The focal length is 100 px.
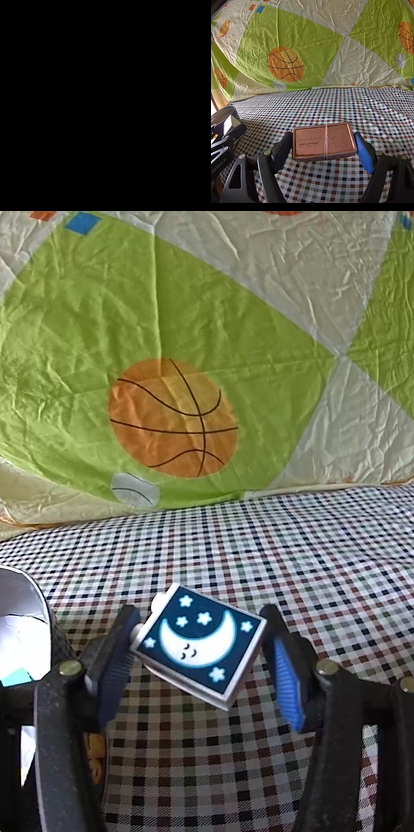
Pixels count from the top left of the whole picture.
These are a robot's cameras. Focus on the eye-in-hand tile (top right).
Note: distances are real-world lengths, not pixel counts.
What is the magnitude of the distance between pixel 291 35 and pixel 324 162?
388 mm

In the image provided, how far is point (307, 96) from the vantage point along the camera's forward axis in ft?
1.193

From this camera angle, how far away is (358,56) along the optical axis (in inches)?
11.57

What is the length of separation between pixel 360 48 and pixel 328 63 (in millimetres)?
131

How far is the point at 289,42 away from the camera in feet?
0.979

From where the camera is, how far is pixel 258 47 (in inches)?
12.25

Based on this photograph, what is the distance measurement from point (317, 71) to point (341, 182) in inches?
13.54

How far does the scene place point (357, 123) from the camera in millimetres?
205

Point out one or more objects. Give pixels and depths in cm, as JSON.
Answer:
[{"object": "checkered cloth", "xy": [337, 106], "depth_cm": 27.8}]

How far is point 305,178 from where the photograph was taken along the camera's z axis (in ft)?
0.383

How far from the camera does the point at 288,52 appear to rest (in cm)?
32.1

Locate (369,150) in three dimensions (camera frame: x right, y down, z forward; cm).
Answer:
(5.0, 4.3, 6.7)

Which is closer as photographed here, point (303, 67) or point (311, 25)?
point (311, 25)

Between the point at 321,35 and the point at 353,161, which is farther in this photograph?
the point at 321,35

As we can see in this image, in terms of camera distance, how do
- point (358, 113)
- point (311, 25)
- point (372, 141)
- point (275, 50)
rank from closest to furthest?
point (372, 141), point (358, 113), point (311, 25), point (275, 50)

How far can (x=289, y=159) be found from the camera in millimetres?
154

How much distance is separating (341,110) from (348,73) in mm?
166

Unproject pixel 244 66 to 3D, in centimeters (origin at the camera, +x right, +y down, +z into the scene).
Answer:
(-34.2, -17.7, 36.9)
